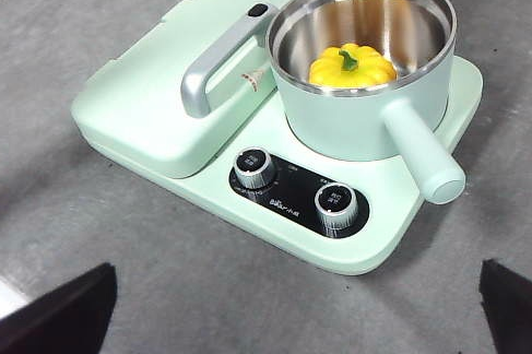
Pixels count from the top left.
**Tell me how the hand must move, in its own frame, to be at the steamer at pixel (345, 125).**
Right by 39 mm, down by 45 mm, forward by 277 mm

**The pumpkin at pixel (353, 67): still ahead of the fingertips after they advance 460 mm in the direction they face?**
No

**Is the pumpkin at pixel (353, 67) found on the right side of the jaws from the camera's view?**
Yes

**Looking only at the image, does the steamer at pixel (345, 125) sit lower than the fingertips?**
No

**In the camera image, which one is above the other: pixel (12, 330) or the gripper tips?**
The gripper tips

